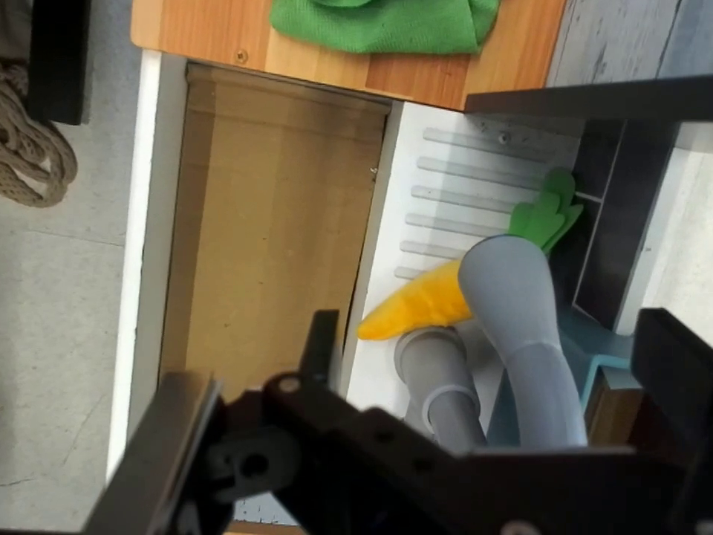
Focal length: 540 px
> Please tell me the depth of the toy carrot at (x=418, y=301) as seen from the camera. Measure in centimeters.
It's 34.0 cm away.
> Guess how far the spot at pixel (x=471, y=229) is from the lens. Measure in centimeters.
Estimated at 35.9 cm.
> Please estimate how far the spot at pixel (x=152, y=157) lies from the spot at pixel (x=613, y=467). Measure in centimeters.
Estimated: 32.8 cm.
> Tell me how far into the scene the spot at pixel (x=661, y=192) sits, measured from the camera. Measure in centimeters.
That's 25.6 cm.
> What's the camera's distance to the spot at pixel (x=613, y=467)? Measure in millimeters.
Maybe 83 mm.
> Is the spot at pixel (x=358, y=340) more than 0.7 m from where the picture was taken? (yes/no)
No.
